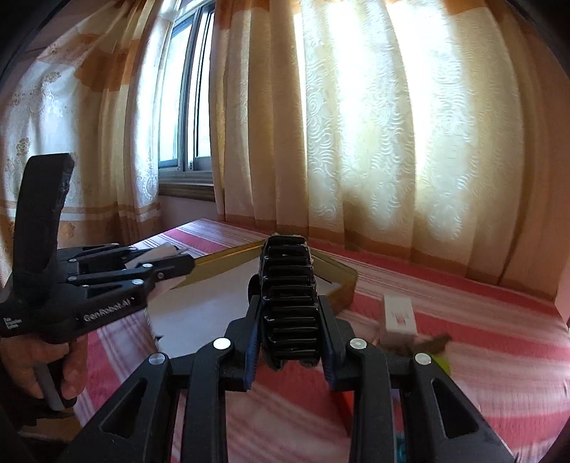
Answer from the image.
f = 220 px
Checking: how far is the surface at (435, 160) from the surface at (352, 288)?
Answer: Close to 315 millimeters.
Checking: how far is the surface at (387, 169) from the surface at (189, 293)?
Answer: Close to 433 millimeters.
Checking: how far is the surface at (267, 138) from the surface at (181, 382)?
Answer: Close to 539 millimeters.
